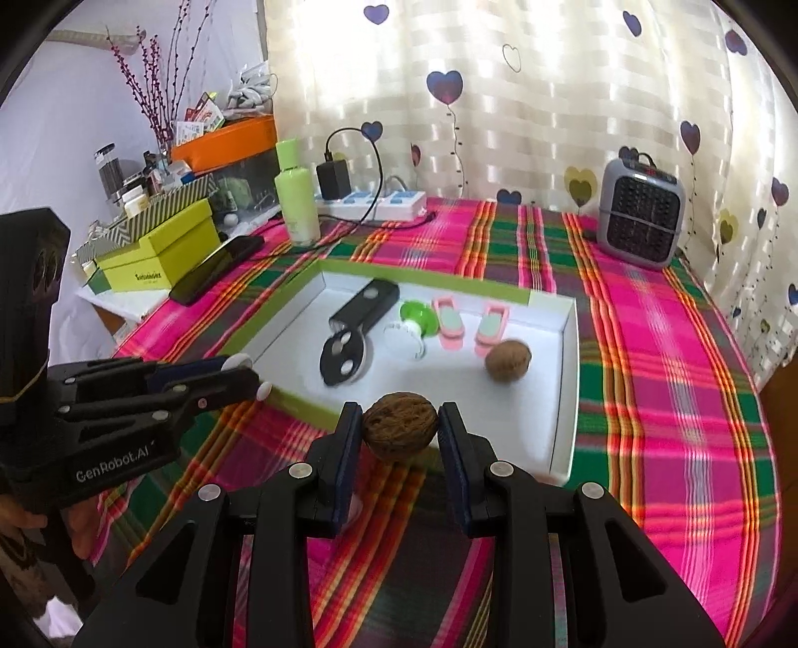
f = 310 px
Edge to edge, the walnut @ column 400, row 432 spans 2.9 cm.
